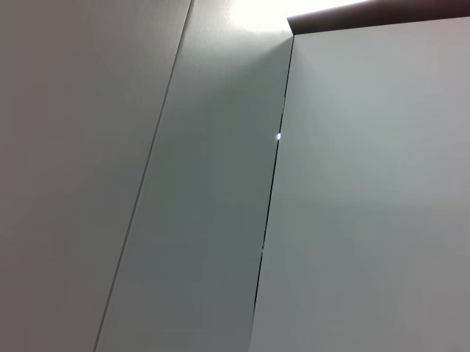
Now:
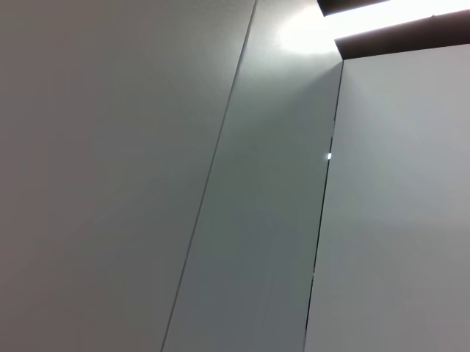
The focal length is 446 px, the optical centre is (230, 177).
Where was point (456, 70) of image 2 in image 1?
[404, 49]
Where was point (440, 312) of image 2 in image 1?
[385, 290]
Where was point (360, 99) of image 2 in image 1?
[310, 77]
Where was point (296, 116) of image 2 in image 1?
[245, 93]
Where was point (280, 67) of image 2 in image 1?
[227, 39]
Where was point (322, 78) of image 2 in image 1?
[272, 54]
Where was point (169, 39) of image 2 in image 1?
out of view
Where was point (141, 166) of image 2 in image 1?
[68, 142]
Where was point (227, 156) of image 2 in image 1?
[170, 133]
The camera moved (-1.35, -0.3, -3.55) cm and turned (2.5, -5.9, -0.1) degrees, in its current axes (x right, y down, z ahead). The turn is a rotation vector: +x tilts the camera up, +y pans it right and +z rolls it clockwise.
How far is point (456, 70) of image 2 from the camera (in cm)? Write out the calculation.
Match in image 1: (404, 49)
Lens distortion: small
With the camera's turn undone = (404, 49) rotated by (-2.5, 5.9, 0.1) degrees = (457, 65)
Parallax in y = 65 - 70 = -5 px, too small to triangulate
Estimated depth ~ 96.5 cm
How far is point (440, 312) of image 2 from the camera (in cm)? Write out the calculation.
Match in image 1: (385, 290)
Lens distortion: small
With the camera's turn undone = (385, 290) rotated by (-2.5, 5.9, 0.1) degrees = (441, 317)
Parallax in y = 317 - 312 = 5 px, too small to triangulate
Estimated depth ~ 77.7 cm
